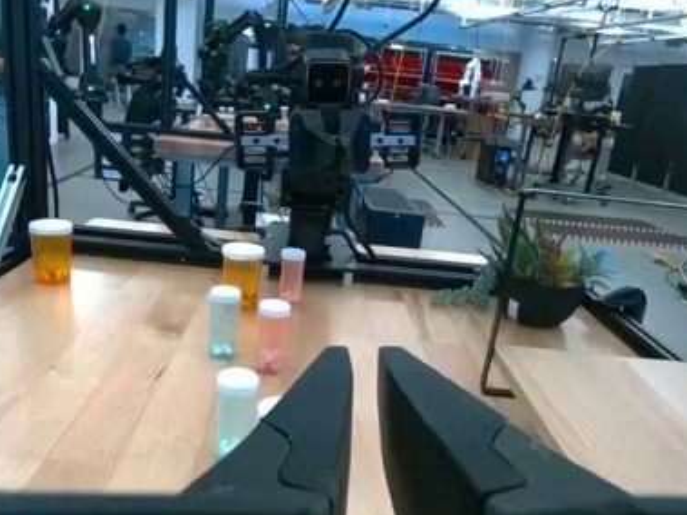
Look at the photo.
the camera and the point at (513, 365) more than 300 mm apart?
Yes.

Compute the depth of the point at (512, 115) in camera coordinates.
4829 mm.

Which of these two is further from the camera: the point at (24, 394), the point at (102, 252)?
The point at (102, 252).

